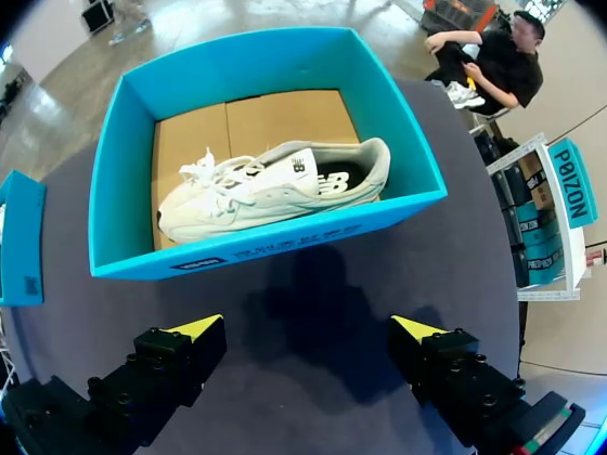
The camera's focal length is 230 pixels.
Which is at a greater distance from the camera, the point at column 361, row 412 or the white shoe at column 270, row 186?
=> the point at column 361, row 412
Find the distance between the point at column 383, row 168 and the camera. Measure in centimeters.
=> 21.9 cm
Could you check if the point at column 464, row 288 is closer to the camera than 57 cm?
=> yep
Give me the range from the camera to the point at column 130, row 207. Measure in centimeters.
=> 24.2 cm
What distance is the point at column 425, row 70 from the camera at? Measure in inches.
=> 62.3 in
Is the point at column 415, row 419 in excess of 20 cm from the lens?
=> yep
